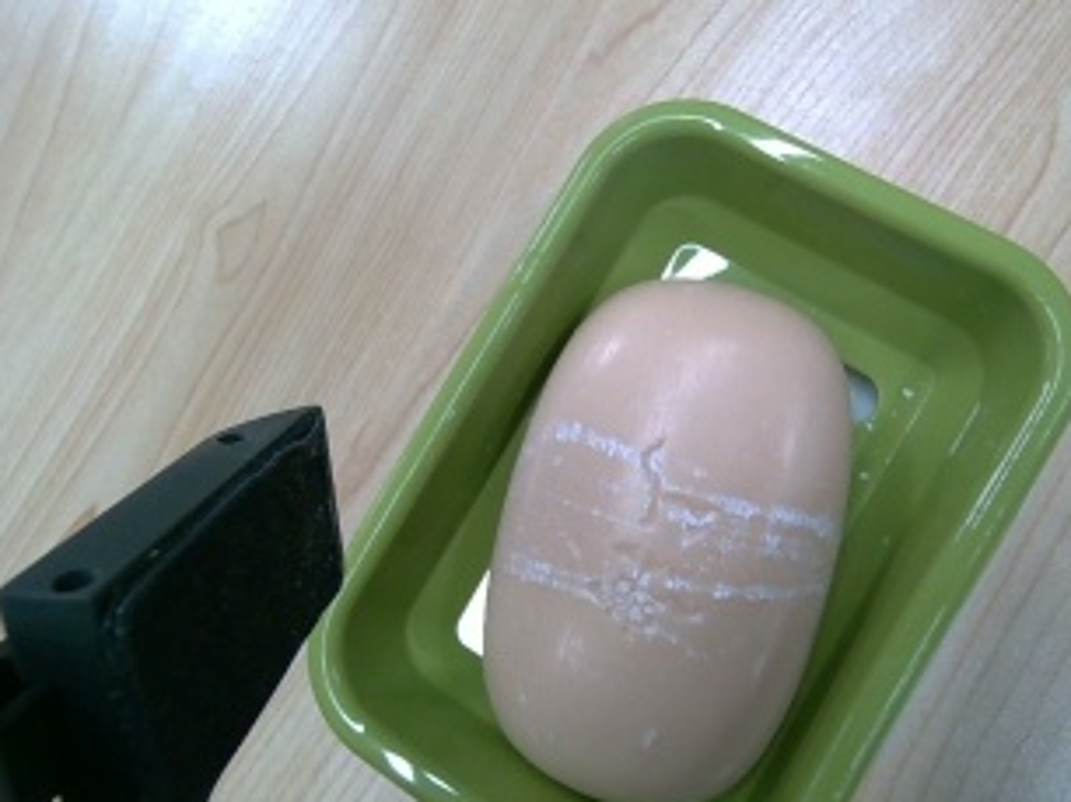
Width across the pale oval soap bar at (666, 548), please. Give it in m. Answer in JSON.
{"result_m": 0.055}
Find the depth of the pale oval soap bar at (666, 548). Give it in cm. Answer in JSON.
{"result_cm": 12.2}
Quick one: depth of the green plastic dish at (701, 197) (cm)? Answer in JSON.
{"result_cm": 14.7}
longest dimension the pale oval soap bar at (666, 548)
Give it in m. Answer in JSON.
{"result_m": 0.089}
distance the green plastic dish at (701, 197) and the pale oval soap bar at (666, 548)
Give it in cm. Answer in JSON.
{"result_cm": 6.8}
